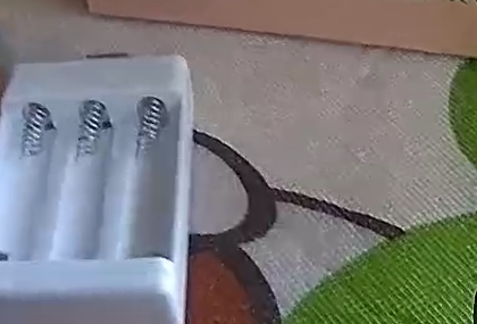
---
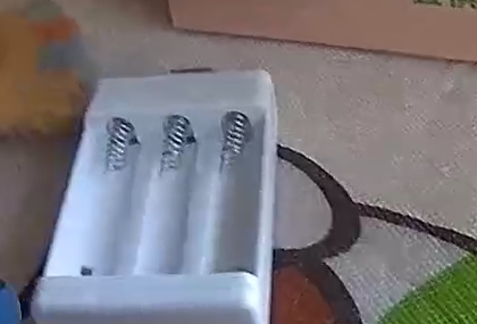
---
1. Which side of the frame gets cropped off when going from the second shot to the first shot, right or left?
left
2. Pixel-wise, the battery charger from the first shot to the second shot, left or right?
right
